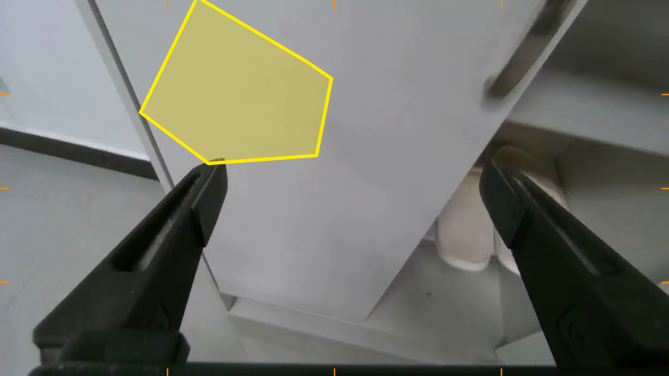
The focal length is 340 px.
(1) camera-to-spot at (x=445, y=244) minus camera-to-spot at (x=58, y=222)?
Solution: -0.336 m.
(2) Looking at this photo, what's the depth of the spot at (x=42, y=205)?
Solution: 0.782 m.
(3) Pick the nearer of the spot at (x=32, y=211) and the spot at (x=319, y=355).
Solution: The spot at (x=319, y=355).
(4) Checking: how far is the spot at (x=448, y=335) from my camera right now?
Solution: 0.557 m.
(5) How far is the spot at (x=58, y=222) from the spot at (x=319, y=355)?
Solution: 0.666 m.
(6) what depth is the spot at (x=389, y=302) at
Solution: 0.589 m.
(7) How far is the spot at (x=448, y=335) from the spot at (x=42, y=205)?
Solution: 0.910 m.
